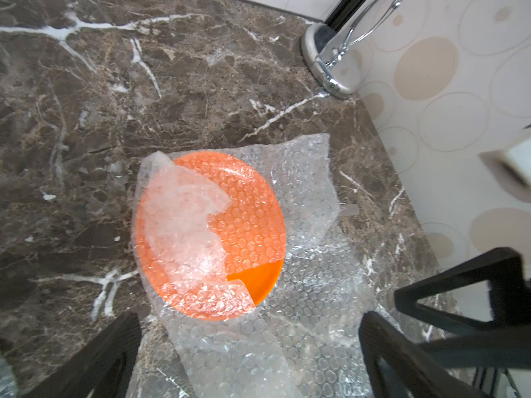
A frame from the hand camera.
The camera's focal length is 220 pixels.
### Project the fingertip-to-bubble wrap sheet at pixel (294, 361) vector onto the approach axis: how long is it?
2.9 inches

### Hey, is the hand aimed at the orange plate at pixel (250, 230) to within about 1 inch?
no

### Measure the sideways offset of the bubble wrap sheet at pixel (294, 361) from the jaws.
1.9 inches to the right

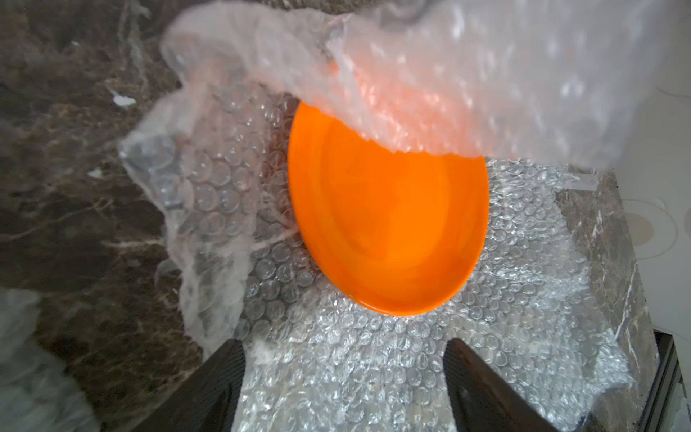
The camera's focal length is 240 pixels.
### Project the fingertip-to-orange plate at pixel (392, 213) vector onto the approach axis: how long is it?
3.0 inches

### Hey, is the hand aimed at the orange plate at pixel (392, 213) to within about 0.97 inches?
no

